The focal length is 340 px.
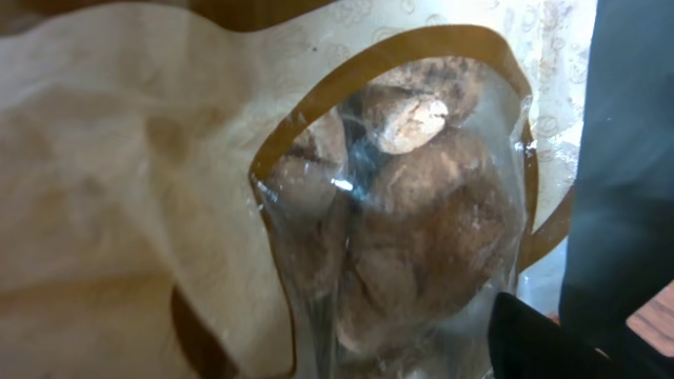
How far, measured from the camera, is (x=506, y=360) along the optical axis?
0.260ft
